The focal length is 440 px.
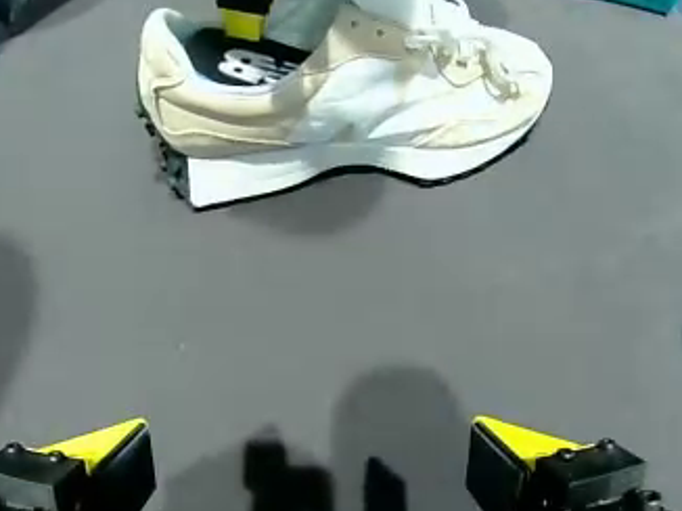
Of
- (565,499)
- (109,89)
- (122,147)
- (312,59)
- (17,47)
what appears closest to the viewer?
(565,499)

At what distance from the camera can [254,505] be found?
207 millimetres

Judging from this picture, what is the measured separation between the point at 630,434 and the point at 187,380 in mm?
282

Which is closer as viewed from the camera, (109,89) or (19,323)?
(19,323)

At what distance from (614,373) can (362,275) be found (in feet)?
0.592

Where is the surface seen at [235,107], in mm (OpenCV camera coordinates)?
(-54, -77, 216)

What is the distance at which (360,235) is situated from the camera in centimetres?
27.9

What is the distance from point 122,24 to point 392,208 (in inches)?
13.48

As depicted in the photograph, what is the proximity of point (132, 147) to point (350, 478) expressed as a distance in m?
0.274

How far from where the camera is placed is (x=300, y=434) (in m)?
0.226

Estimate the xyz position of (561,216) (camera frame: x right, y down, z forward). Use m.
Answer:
(0.160, -0.029, 0.292)

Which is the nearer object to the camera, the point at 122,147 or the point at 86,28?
the point at 122,147

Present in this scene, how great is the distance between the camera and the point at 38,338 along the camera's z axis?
0.782 ft

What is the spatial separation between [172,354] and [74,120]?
22.9 centimetres

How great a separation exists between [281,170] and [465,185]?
12.6 centimetres

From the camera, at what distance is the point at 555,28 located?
39.7 centimetres

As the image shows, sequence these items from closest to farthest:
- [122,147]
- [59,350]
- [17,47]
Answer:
[59,350], [122,147], [17,47]

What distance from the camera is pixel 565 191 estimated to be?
30.2 centimetres

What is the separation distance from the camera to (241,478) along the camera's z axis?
0.214 metres

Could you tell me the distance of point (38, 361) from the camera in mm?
232

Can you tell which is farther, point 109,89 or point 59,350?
point 109,89

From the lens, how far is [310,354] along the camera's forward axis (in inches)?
9.68

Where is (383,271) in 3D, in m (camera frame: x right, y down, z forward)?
(0.026, 0.009, 0.269)
